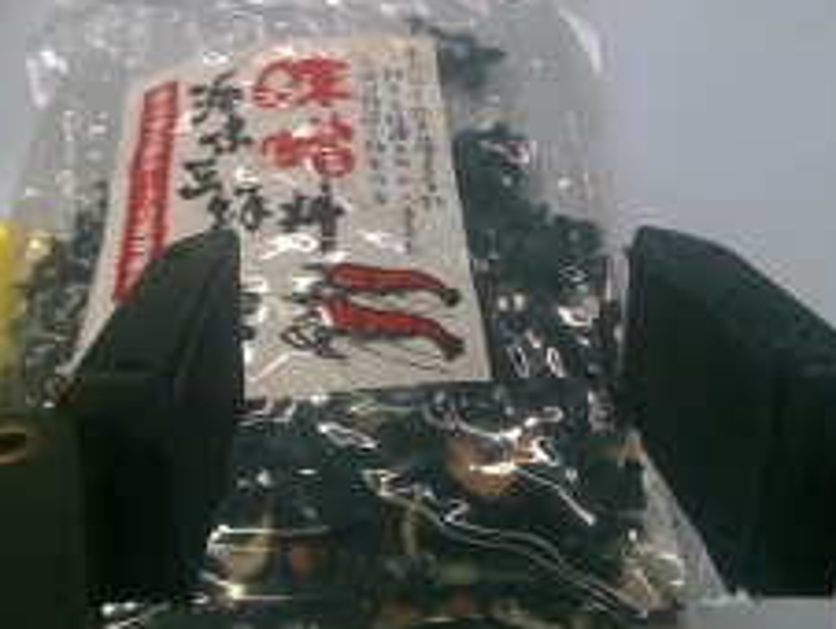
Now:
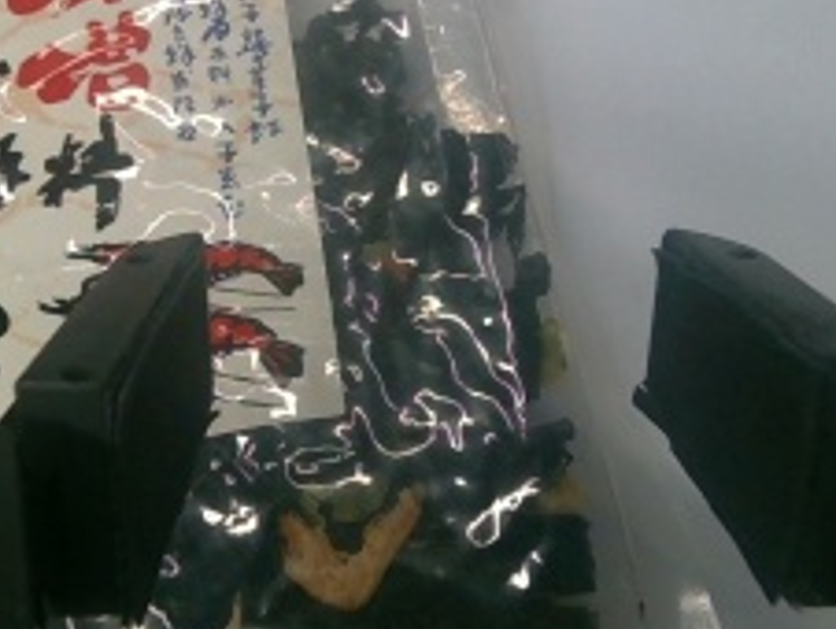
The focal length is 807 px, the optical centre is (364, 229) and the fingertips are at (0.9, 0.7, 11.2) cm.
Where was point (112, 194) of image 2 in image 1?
[331, 231]
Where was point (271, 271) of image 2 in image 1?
[440, 291]
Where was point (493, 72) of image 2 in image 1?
[588, 180]
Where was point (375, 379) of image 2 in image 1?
[510, 362]
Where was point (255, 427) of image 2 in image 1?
[434, 383]
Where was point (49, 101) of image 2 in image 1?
[284, 166]
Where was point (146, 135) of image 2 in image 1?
[353, 196]
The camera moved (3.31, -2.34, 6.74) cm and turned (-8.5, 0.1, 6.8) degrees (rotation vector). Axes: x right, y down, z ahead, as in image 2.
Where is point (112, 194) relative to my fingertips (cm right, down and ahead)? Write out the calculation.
In image 1: (331, 231)
Lens distortion: small
With the camera's turn undone = (331, 231) rotated by (8.5, -0.1, -6.8) degrees = (323, 115)
Shift in x = 323 - 112 = 211 px
Pixels from centre = 323 - 364 = -41 px
Depth = (focal length * move right - pixels from centre * move ahead) / shift = (807 * 3.31 - (-41) * 6.74) / 211 = (2671.17 - (-276.34)) / 211 = 2947.51 / 211 = 14.0 cm
Right of the camera = (x - centre x) * depth / focal length = (112 - 364) * 14.0 / 807 = -4.4 cm
Down from the camera = (y - centre y) * depth / focal length = (194 - 229) * 14.0 / 807 = -0.6 cm
Offset = (right, down, depth) - fingertips = (-4.4, -0.6, 14.0) - (0.9, 0.7, 11.2) = (-5.3, -1.3, 2.8) cm
Is that point where the fingertips would close? no
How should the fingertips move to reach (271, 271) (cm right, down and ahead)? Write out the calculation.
In image 1: (440, 291)
Lens distortion: small
With the camera's turn undone = (440, 291) rotated by (8.5, -0.1, -6.8) degrees = (438, 162)
Shift in x = 438 - 271 = 167 px
Pixels from centre = 438 - 364 = 74 px
Depth = (focal length * move right - pixels from centre * move ahead) / shift = (807 * 3.31 - 74 * 6.74) / 167 = (2671.17 - 498.76) / 167 = 2172.41 / 167 = 13.0 cm
Right of the camera = (x - centre x) * depth / focal length = (271 - 364) * 13.0 / 807 = -1.5 cm
Down from the camera = (y - centre y) * depth / focal length = (271 - 229) * 13.0 / 807 = 0.7 cm
Offset = (right, down, depth) - fingertips = (-1.5, 0.7, 13.0) - (0.9, 0.7, 11.2) = (-2.4, 0.0, 1.8) cm
Is that point where the fingertips would close? no
